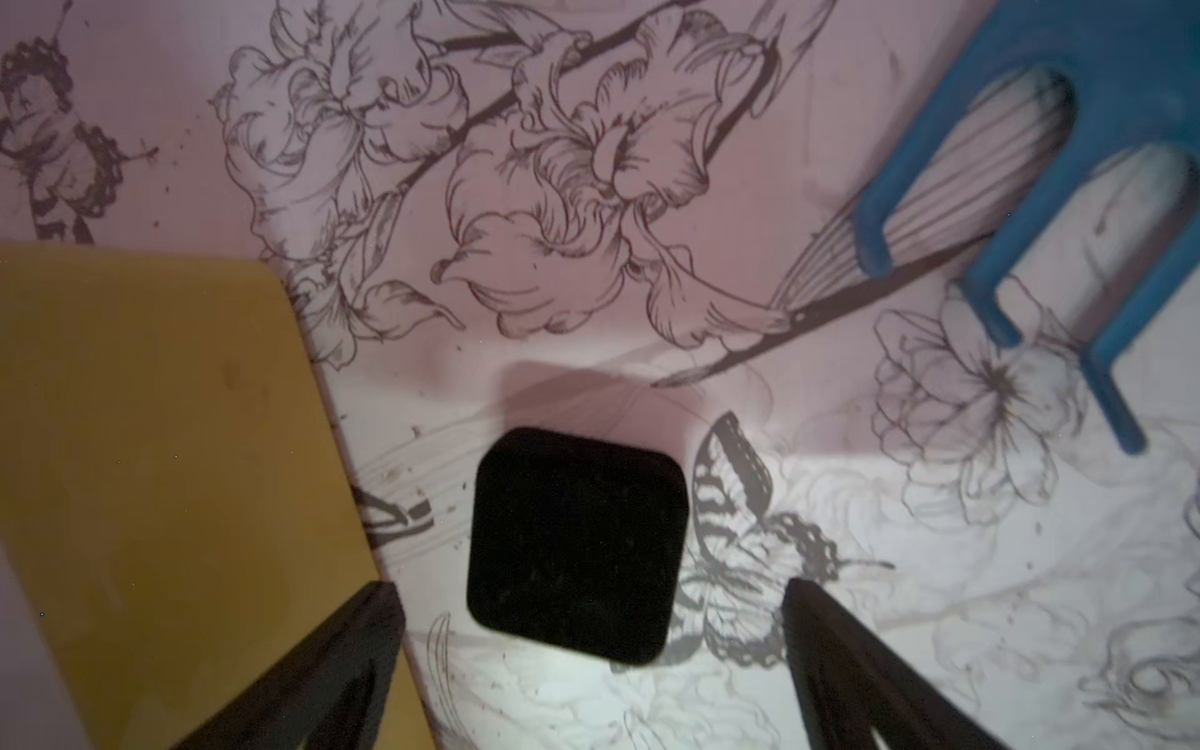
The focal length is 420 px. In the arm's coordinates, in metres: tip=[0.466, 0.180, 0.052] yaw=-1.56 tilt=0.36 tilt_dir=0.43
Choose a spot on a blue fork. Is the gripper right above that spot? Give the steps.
Blue fork: at (1039, 194)
Going straight down, the gripper lands at: (601, 565)
Gap right in the image ≈ 0.102 m
Gap up in the image ≈ 0.088 m
Image right, in the arm's axes = (cos(yaw), sin(yaw)) = (cos(-1.56), sin(-1.56)) = (0.011, -1.000)
Image up, in the arm's axes = (-sin(yaw), cos(yaw)) = (1.000, 0.011)
Move = gap right × image right + gap up × image up = 0.102 × (0.011, -1.000) + 0.088 × (1.000, 0.011) = (0.089, -0.101) m
New position = tip + move = (0.466, 0.180) + (0.089, -0.101) = (0.555, 0.079) m
Length of the move = √(0.089² + (-0.101)²) = 0.135 m
Lined up (within 0.02 m)? 0.135 ≥ 0.02, so no
